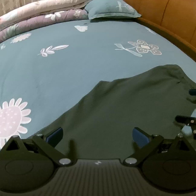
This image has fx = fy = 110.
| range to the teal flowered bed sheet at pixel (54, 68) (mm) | 318 |
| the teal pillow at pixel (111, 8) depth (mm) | 629 |
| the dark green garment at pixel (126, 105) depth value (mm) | 234 |
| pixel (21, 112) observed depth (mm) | 217 |
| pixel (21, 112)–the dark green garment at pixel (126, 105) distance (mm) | 242 |
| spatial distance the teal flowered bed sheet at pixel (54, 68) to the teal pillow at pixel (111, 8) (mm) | 682 |
